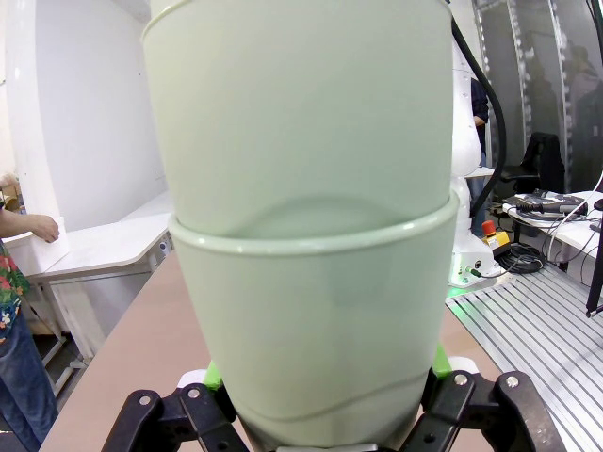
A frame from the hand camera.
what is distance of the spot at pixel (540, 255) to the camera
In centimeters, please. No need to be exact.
87 cm
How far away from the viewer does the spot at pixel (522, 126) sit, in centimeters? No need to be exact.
311 cm
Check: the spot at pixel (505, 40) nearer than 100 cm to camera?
no
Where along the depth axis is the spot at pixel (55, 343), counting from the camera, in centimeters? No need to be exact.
202 cm
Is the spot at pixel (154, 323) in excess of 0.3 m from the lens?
yes
